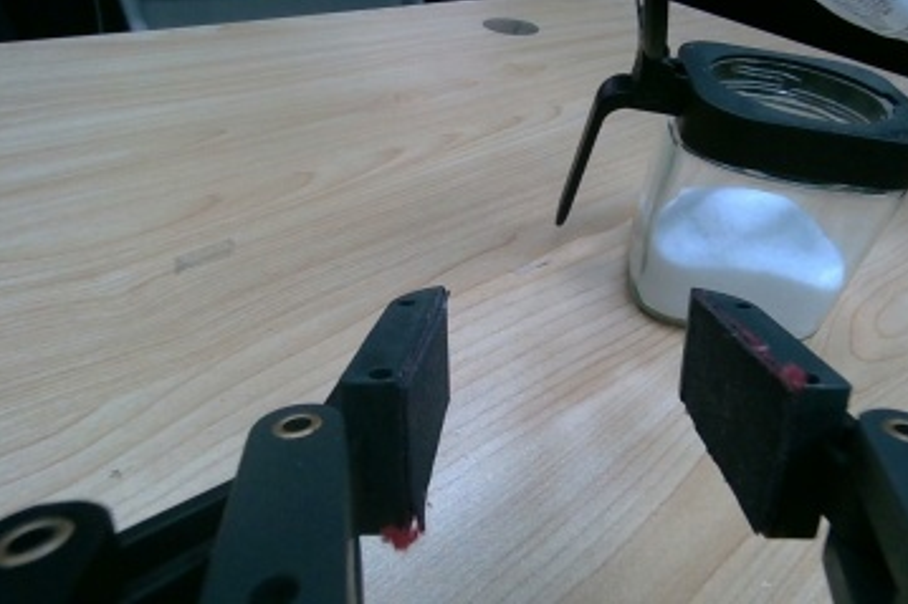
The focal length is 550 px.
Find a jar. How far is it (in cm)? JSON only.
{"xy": [795, 152], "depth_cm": 15.2}
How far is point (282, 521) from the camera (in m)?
0.051
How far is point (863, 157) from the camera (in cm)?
15.0
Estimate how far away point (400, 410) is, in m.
0.071
